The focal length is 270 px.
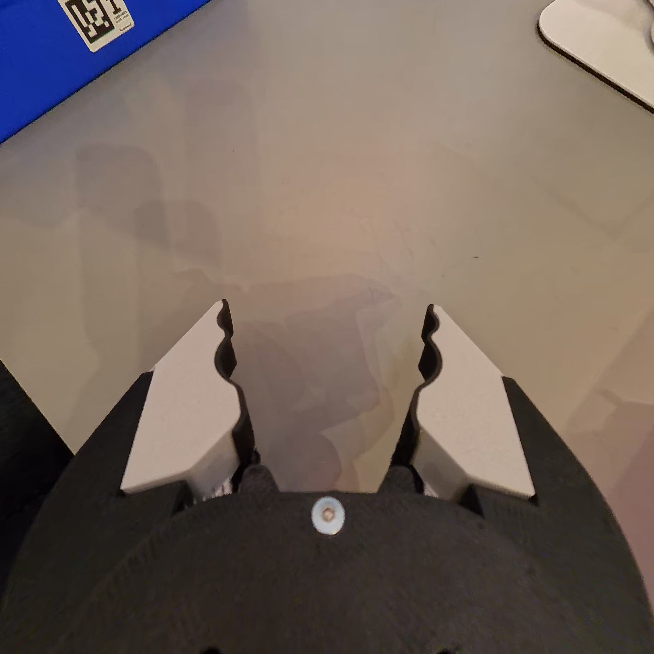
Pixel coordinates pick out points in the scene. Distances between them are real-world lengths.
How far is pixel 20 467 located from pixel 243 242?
0.769 feet

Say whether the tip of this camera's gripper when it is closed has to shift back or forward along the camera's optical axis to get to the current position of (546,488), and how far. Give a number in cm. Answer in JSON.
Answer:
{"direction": "back", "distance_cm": 9.5}

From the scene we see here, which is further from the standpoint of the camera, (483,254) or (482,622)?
(483,254)

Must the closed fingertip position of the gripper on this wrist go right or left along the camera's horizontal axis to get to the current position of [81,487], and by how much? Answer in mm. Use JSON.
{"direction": "left", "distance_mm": 51}

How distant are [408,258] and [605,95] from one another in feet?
0.716

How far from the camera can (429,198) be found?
192 mm

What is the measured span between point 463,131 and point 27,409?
0.386 meters

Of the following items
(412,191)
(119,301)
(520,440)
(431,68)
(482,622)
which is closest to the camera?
(482,622)

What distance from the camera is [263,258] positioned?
180mm

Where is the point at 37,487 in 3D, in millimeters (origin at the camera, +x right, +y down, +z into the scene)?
(-222, 123, 210)

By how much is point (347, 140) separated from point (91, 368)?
228mm

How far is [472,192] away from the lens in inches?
7.62

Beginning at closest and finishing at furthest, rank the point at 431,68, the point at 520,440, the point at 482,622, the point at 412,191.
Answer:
the point at 482,622
the point at 520,440
the point at 412,191
the point at 431,68

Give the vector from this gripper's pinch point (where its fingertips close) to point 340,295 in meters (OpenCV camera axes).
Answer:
(0.008, -0.005, 0.022)

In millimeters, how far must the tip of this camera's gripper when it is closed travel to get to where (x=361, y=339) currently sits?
34

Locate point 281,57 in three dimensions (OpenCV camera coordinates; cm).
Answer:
(-3.7, -22.0, 22.4)

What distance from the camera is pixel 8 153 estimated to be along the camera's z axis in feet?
0.649

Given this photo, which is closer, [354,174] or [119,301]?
[119,301]

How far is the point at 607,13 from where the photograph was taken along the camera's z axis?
23.4 cm

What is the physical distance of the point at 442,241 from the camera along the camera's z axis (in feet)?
0.603

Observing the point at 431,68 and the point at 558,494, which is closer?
the point at 558,494

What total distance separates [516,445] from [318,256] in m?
0.146

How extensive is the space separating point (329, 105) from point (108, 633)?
0.910ft

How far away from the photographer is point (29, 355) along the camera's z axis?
0.532 feet

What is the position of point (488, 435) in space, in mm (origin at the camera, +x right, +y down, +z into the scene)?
(40, 27, 68)

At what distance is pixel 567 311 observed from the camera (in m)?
0.171

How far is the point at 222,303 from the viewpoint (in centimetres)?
12.3
